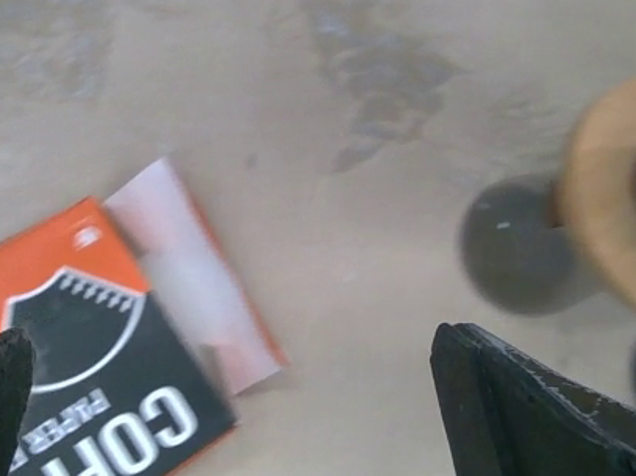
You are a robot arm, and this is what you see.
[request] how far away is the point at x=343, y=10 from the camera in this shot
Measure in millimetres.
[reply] 439 millimetres from the camera.
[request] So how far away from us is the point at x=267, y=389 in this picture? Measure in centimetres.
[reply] Somewhere near 38.0 centimetres.
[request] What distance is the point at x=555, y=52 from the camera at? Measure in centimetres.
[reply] It's about 47.9 centimetres away.
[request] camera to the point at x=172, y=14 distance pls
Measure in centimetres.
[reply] 40.5 centimetres from the camera.
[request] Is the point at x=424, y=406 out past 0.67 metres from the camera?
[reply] no
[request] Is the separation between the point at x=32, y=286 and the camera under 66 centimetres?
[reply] yes
